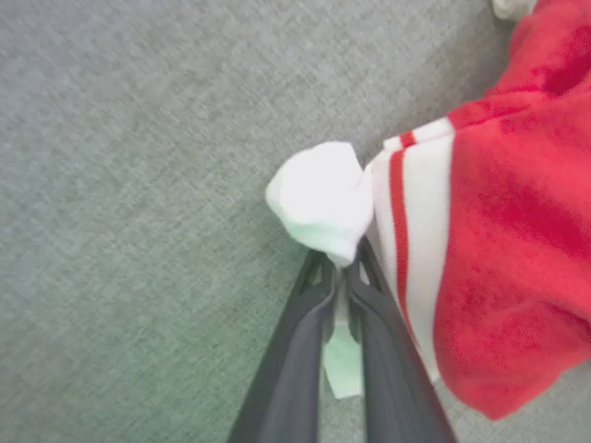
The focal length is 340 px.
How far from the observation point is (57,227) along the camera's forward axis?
91 millimetres

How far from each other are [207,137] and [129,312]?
5.3cm

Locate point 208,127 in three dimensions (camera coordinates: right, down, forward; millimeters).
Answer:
(-23, -25, 91)

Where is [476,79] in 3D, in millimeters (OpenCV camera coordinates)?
(56, -44, 98)

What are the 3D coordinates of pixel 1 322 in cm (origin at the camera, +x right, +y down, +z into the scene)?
(-7.8, 2.7, 9.3)

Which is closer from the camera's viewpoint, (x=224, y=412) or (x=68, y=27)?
(x=68, y=27)

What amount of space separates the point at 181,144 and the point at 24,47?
0.043 metres

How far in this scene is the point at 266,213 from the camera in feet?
0.316

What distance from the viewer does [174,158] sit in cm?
9.1

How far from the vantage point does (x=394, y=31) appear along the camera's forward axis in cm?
9.3

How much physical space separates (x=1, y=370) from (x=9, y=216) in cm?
4.3

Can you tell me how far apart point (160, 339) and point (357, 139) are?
81mm

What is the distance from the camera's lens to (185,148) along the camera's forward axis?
91 millimetres

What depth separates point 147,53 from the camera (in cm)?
8.7

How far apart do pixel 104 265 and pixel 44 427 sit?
0.052 m

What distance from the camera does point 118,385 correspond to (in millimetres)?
99

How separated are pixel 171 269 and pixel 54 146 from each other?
0.138 feet

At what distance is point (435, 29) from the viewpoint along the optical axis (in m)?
0.095

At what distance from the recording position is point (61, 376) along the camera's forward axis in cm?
9.7
